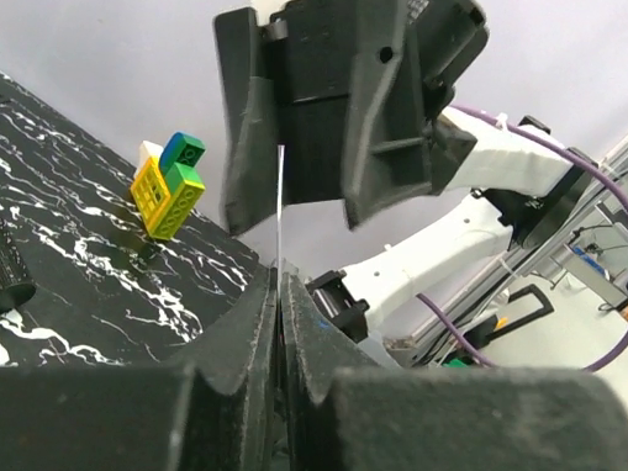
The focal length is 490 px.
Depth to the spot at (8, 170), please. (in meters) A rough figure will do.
It's 0.55 m away.
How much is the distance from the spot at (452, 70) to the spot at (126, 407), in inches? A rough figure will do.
My estimate is 13 in.
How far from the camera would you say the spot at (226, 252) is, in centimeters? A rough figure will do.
I'd say 75 cm.
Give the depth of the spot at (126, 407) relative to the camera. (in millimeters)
Approximately 31 mm.
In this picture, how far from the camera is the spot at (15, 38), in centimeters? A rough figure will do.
73 cm.
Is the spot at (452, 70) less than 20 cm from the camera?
No
